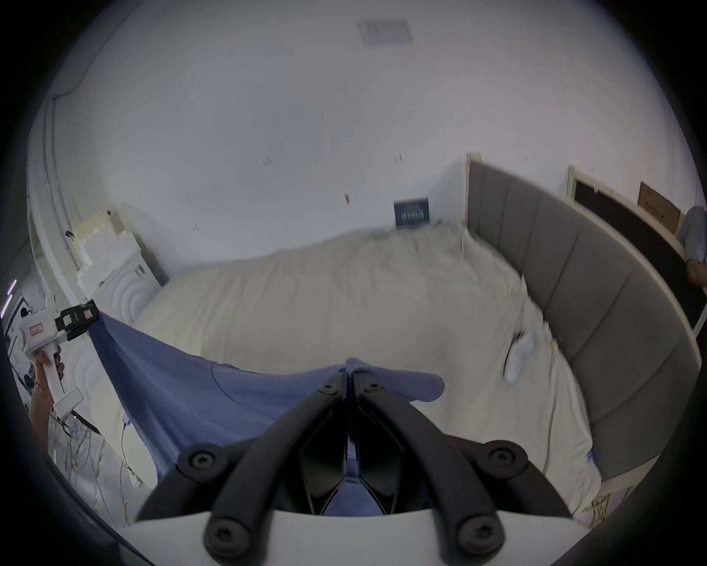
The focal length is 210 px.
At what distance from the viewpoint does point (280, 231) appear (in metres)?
1.08

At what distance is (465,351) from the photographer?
0.45 metres

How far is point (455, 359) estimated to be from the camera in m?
0.44

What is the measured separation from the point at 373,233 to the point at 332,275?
0.38 meters

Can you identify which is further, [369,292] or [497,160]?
[497,160]

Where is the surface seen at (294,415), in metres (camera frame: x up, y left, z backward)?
(-0.049, 0.022, -0.066)

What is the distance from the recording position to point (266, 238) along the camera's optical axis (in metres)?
1.10

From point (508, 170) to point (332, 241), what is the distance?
3.453 feet

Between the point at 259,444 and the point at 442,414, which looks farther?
the point at 442,414

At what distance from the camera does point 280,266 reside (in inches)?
39.54

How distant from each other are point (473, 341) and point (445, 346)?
0.243 ft

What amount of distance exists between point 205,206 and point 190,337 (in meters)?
0.76

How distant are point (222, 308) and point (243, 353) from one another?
1.101 feet

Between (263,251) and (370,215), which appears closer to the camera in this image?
(370,215)

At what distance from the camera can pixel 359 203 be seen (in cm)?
98.6

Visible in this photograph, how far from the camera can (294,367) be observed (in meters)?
0.52

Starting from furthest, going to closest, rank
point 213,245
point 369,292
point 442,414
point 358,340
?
point 213,245
point 369,292
point 358,340
point 442,414

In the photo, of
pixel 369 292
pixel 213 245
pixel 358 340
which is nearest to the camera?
pixel 358 340

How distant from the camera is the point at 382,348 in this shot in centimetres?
52.2

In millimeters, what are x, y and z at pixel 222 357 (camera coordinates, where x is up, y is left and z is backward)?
(-243, 434, -580)

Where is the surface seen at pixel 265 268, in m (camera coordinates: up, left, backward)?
(0.078, 0.460, -1.025)

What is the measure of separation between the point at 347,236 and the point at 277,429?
107.6 cm

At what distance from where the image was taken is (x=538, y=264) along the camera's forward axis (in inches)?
16.10
